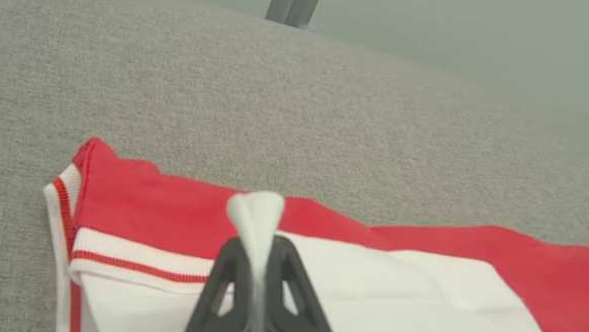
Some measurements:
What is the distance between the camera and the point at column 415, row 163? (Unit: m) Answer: The point at column 415, row 163 sits about 0.303 m away.
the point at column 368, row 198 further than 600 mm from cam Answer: No.
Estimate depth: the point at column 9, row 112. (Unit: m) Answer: About 0.202 m.
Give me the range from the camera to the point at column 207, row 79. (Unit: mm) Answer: The depth is 281 mm.
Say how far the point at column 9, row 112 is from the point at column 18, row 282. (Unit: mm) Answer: I get 86 mm.
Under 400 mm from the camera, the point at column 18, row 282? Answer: Yes.
